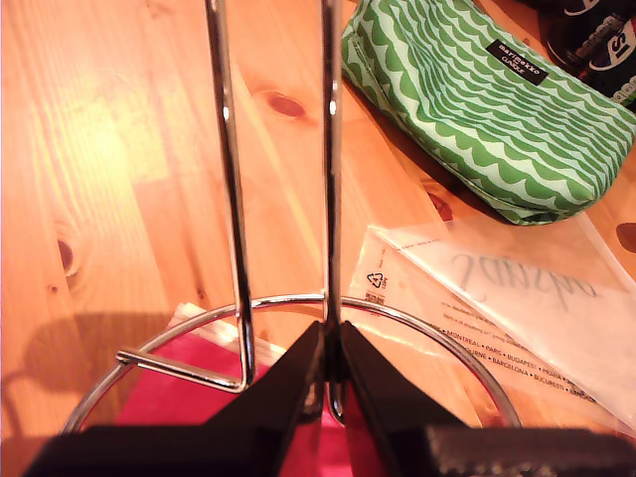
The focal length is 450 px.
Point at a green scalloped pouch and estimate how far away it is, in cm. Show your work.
Location: (477, 110)
Edge pixels: (352, 16), (606, 191)
Size in pixels = sqrt((606 - 352)**2 + (191 - 16)**2) = 308 px
Physical size ~ 21.1 cm
Depth = focal length * physical size / size in pixels = 450 * 21.1 / 308 = 30.8 cm
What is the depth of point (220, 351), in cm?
23.4
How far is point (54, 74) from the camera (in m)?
0.289
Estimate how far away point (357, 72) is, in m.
0.329
